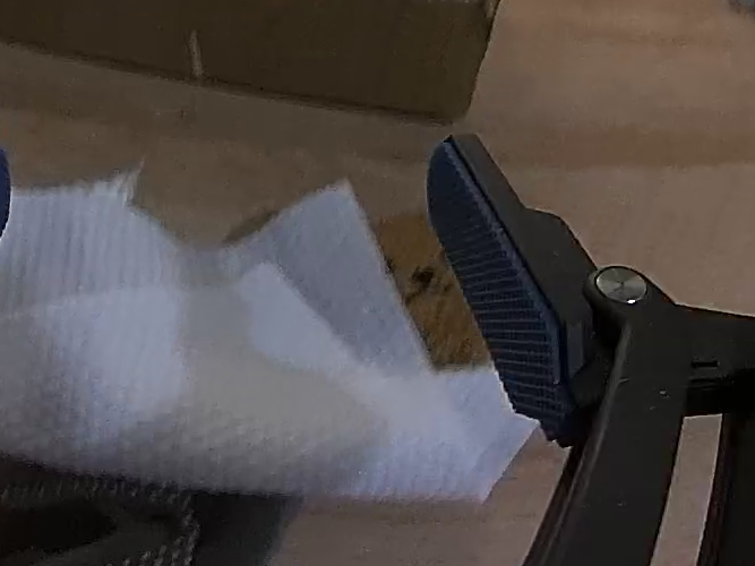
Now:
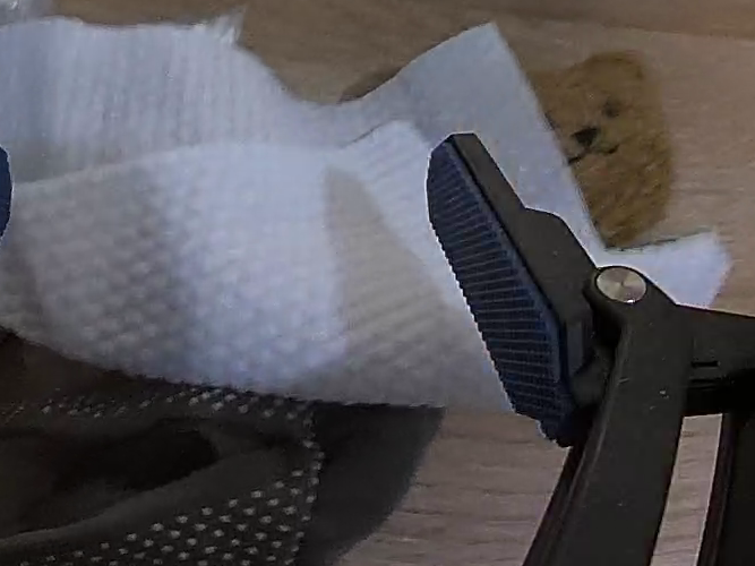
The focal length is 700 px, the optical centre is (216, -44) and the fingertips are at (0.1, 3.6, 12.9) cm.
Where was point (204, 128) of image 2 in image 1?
[101, 278]
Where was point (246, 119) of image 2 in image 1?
[137, 269]
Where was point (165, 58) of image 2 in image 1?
[68, 221]
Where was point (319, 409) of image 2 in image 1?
[193, 496]
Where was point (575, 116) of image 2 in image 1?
[418, 257]
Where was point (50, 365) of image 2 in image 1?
out of view
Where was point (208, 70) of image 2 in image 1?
[104, 231]
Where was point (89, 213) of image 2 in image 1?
[9, 345]
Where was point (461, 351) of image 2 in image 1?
[317, 450]
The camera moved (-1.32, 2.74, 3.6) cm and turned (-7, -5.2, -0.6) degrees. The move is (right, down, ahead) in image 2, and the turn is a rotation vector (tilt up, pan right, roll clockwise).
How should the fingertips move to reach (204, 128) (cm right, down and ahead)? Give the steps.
Same point in image 1: (101, 278)
Lens distortion: too large to triangulate
Depth by eye ≈ 15.1 cm
Right of the camera = (x - centre x) × depth / focal length = (204 - 216) × 15.1 / 700 = -0.3 cm
Down from the camera = (y - centre y) × depth / focal length = (128 - (-44)) × 15.1 / 700 = 3.7 cm
From the fingertips = (right, down, depth) - fingertips = (-0.3, 3.7, 15.1) - (0.1, 3.6, 12.9) = (-0.4, 0.1, 2.2) cm
If I closed now, would that point be between the fingertips? no
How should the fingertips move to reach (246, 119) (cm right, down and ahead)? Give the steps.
Same point in image 1: (137, 269)
Lens distortion: too large to triangulate
Depth by eye ≈ 15.7 cm
Right of the camera = (x - centre x) × depth / focal length = (246 - 216) × 15.7 / 700 = 0.7 cm
Down from the camera = (y - centre y) × depth / focal length = (119 - (-44)) × 15.7 / 700 = 3.7 cm
From the fingertips = (right, down, depth) - fingertips = (0.7, 3.7, 15.7) - (0.1, 3.6, 12.9) = (0.6, 0.1, 2.8) cm
If I closed now, would that point be between the fingertips? no
